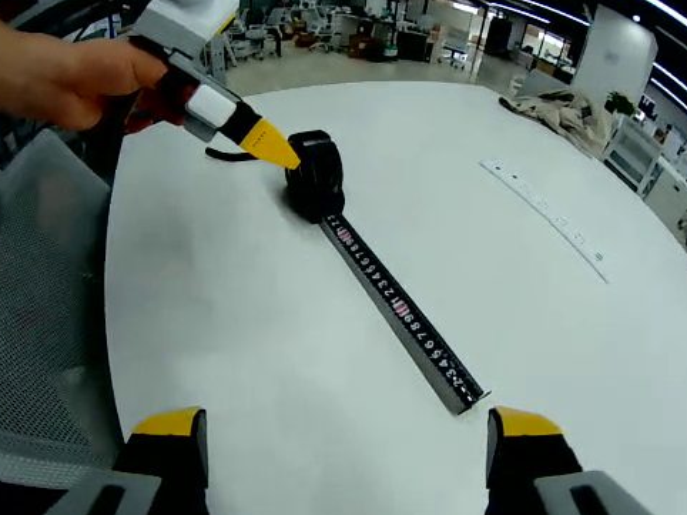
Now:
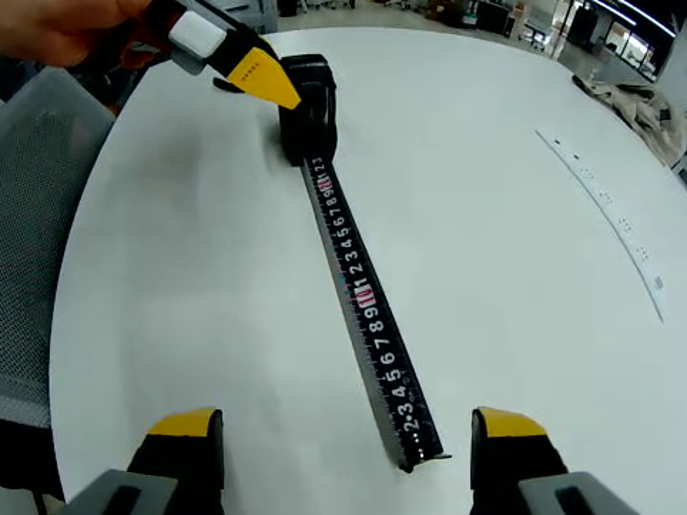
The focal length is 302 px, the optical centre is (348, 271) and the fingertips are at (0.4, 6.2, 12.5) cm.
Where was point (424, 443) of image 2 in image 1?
[470, 391]
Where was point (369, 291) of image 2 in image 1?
[404, 305]
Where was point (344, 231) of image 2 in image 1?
[371, 268]
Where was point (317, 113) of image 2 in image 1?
[322, 178]
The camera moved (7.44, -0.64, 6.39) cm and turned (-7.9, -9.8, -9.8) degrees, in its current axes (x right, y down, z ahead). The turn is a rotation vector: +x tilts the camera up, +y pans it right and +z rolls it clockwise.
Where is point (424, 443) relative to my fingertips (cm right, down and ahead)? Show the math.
In image 1: (470, 391)
Lens distortion: too large to triangulate
Estimated depth ~ 13.4 cm
Right of the camera ~ 3.9 cm
Down from the camera ~ 8.9 cm
From the fingertips = (right, down, depth) - fingertips = (3.9, 8.9, 13.4) - (0.4, 6.2, 12.5) = (3.5, 2.7, 0.9) cm
Is that point where the fingertips would close? no
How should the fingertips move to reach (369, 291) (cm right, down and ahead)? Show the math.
In image 1: (404, 305)
Lens distortion: small
With the camera's turn undone = (404, 305) rotated by (7.9, 9.8, 9.8) degrees = (455, 278)
Parallax in x = 455 - 369 = 86 px
Pixels from centre = 455 - 348 = 107 px
Depth = (focal length * move right - pixels from centre * move ahead) / parallax = (302 * 7.44 - 107 * 6.39) / 86 = (2246.88 - 683.73) / 86 = 1563.15 / 86 = 18.2 cm
Right of the camera = (x - centre x) * depth / focal length = (369 - 348) * 18.2 / 302 = 1.3 cm
Down from the camera = (y - centre y) * depth / focal length = (291 - 271) * 18.2 / 302 = 1.2 cm
From the fingertips = (right, down, depth) - fingertips = (1.3, 1.2, 18.2) - (0.4, 6.2, 12.5) = (0.9, -5.0, 5.7) cm
Is that point where the fingertips would close? no
